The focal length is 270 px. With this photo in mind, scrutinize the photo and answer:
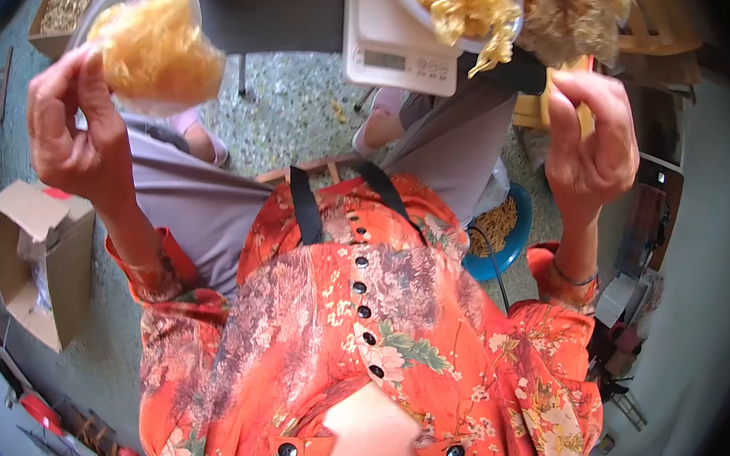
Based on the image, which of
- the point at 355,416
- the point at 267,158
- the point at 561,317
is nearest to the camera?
the point at 355,416

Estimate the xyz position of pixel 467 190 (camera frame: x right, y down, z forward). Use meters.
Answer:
(0.174, -0.063, 0.435)

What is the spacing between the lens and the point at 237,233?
1.056 ft

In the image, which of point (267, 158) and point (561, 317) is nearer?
point (561, 317)

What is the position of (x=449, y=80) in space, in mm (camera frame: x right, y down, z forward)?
(102, -172, 275)

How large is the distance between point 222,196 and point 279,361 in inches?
8.56

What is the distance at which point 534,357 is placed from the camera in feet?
0.601

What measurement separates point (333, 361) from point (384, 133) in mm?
621

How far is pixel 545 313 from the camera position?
0.847 ft

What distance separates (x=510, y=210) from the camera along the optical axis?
3.559ft

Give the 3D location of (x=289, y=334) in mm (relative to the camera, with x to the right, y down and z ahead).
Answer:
(-68, 98, 228)

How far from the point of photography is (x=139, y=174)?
238 millimetres

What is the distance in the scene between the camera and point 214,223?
0.303m

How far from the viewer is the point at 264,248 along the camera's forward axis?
339 mm

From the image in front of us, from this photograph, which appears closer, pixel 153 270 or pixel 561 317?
pixel 153 270

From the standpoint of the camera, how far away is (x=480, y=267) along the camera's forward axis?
1313 mm

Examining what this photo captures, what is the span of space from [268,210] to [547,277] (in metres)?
0.375

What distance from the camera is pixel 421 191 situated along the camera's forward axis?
419mm

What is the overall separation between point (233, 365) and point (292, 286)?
10.0cm

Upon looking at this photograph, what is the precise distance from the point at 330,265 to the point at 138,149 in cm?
28.0

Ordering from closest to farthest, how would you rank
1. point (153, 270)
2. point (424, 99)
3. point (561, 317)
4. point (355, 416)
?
1. point (355, 416)
2. point (153, 270)
3. point (561, 317)
4. point (424, 99)

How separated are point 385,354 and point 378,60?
0.896 feet
